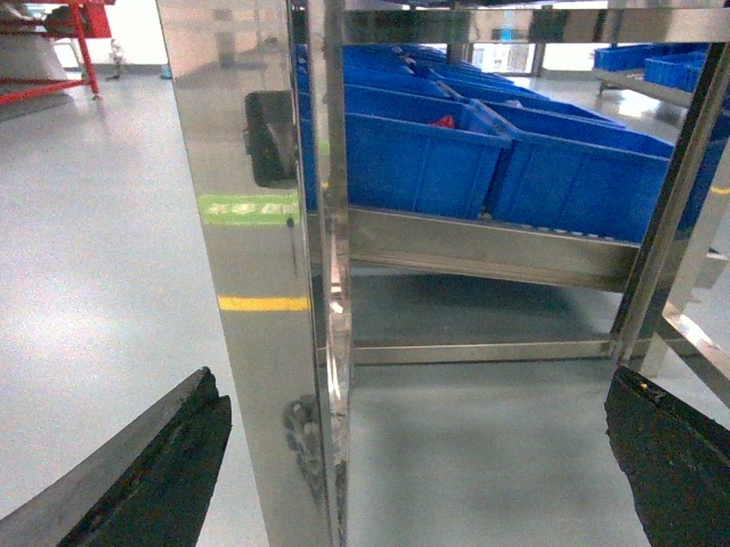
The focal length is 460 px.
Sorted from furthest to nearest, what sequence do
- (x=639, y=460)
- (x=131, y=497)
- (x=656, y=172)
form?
1. (x=656, y=172)
2. (x=639, y=460)
3. (x=131, y=497)

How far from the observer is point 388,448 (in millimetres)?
770

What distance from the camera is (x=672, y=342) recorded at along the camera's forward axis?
765mm

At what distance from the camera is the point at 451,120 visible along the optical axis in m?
1.057

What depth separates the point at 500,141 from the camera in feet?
2.581

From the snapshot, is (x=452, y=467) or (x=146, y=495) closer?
(x=146, y=495)

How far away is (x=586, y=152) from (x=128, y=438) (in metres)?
0.890

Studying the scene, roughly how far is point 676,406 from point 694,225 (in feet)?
2.555

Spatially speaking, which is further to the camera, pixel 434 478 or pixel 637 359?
pixel 637 359

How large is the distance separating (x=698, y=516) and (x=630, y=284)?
0.906 metres

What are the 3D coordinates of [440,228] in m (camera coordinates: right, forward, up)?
(0.124, 0.828, 0.099)

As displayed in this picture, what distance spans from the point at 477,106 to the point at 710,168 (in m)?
0.481

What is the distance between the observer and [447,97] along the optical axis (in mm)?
1198

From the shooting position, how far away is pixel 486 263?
2.863ft

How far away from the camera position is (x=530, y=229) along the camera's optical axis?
2.848 ft

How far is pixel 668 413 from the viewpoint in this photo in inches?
3.26

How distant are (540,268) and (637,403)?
841mm

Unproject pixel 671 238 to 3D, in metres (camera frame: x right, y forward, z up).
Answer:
(0.496, 0.752, 0.073)

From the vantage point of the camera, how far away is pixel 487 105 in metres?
1.086

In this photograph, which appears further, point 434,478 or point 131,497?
point 434,478

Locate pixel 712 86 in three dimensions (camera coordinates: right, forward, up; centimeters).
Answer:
(50.0, 66.7, 29.0)

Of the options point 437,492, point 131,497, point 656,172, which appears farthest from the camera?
point 656,172

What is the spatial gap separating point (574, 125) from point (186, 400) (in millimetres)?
1237
